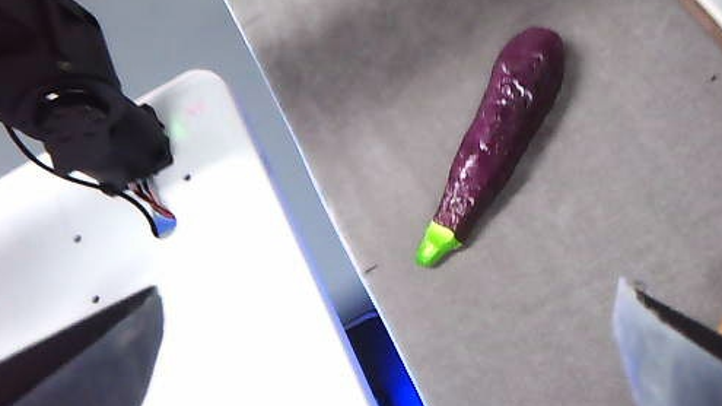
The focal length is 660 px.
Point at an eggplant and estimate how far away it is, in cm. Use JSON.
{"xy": [527, 75], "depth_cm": 40.3}
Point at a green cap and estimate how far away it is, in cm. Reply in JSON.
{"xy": [439, 243], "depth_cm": 40.0}
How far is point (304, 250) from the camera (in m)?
0.442
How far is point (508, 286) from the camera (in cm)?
40.1
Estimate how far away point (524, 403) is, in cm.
37.8
